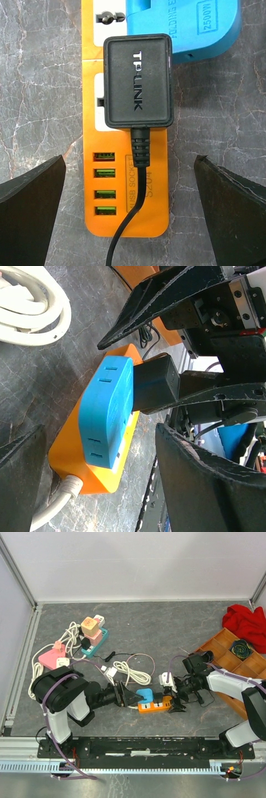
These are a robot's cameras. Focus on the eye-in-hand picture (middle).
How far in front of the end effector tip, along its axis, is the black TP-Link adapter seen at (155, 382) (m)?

Estimated 0.039 m.

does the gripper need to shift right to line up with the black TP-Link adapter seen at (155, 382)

Yes.

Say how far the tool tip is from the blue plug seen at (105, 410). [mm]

About 30 mm straight-line.

